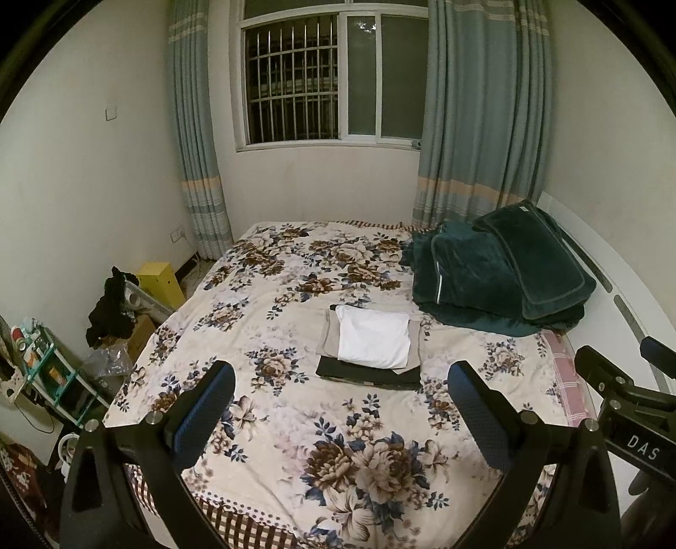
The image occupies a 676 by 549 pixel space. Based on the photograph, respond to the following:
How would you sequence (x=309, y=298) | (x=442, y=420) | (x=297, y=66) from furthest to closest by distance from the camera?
(x=297, y=66) > (x=309, y=298) > (x=442, y=420)

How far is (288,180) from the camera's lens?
188.9cm

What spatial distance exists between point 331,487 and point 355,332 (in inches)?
18.21

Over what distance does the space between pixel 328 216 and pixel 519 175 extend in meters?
1.549

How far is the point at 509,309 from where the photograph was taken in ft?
3.082

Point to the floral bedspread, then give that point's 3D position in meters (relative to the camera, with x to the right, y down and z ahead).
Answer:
[296,427], at (-0.135, 0.406, 0.666)

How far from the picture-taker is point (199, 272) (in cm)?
236.4

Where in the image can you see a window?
(330, 76)

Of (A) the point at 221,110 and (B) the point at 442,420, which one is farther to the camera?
(A) the point at 221,110

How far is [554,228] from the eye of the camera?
1130 millimetres

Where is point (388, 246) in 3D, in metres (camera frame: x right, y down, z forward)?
(0.262, -0.235, 1.479)

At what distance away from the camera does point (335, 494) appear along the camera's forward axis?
511 millimetres

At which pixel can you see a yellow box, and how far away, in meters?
(163, 283), 1.627 meters

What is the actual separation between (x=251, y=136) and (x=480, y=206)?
1964mm

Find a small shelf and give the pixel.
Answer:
(47,372)

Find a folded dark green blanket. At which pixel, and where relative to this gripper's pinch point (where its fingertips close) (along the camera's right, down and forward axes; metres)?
(499,275), offset (0.670, -0.087, 0.837)

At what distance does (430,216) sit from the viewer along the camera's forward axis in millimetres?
1817

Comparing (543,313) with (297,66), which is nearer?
(543,313)

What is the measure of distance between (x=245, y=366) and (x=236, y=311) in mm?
297

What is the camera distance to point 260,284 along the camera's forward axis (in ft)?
3.908

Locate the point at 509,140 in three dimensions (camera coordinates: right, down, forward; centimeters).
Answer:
(118.3, -104.3, 133.3)

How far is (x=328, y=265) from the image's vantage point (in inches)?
51.83
